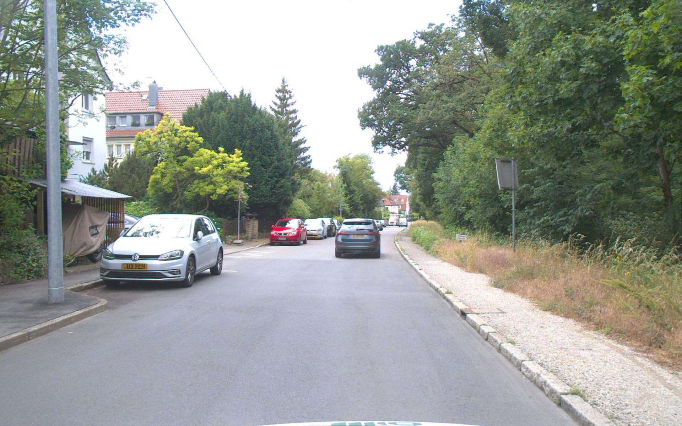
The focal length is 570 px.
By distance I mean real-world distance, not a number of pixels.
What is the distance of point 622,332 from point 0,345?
7106 millimetres

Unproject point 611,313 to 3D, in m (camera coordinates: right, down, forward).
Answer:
(3.46, 1.29, 7.51)

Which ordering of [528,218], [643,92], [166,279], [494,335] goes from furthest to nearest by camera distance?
[528,218], [166,279], [643,92], [494,335]

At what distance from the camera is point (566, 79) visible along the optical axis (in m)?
12.0

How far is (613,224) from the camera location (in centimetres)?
1768

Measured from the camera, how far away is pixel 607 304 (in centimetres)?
780

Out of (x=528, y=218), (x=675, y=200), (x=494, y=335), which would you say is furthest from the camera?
(x=528, y=218)

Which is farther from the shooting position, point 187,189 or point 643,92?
point 187,189

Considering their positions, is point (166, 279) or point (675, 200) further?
point (675, 200)

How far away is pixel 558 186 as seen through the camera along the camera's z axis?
59.9ft

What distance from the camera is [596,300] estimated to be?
8001 millimetres

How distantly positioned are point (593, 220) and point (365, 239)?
777 centimetres

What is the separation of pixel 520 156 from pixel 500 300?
466 inches

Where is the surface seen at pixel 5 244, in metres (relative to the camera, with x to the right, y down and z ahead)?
(-6.72, 0.66, 11.30)

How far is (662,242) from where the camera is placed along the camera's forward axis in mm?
16256

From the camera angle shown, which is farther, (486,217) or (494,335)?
(486,217)

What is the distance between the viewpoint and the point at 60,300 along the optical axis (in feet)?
29.0

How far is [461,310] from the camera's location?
9253mm

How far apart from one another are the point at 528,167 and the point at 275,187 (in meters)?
18.5

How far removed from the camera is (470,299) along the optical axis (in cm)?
1001

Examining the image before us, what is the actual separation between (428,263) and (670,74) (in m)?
8.84

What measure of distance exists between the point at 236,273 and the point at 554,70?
9.15 meters

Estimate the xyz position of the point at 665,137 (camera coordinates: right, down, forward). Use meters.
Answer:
(6.12, -1.31, 11.01)
